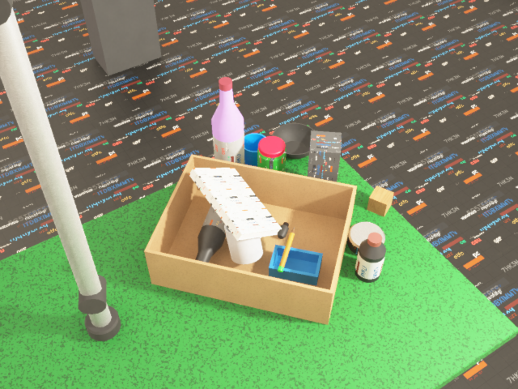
The actual distance between the bottle at [227, 126] and the book at [235, 203] is close to 0.21 m.
From the viewpoint of this photo, the marker at [286, 250] is 1.37 m away.
In this image, the depth of the bowl at [295, 139] is roughly 1.69 m.
Between point [64, 279] and point [431, 74], the one that lies farther from the camera is point [431, 74].
